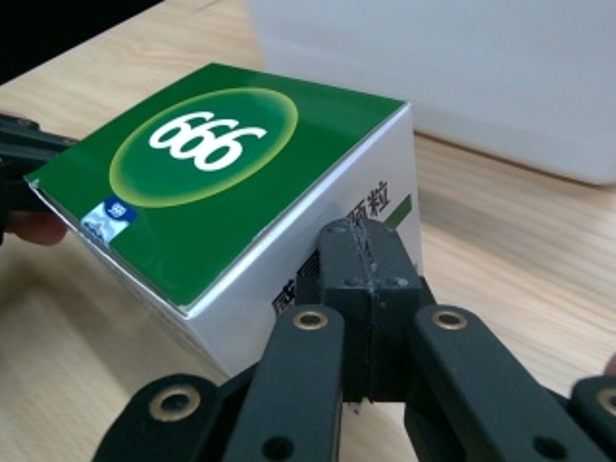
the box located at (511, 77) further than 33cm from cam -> Nope
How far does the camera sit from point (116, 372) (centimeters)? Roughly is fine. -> Approximately 16cm.
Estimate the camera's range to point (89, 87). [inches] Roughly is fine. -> 14in or so.
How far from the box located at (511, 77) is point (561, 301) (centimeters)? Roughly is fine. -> Looks like 9cm.
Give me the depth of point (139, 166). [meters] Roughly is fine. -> 0.11m or so.
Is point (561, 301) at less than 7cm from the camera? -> Nope
